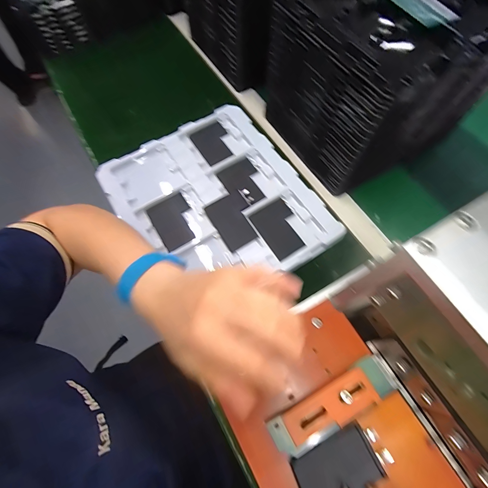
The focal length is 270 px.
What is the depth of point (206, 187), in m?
0.408
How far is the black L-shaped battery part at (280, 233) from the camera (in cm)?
41.1
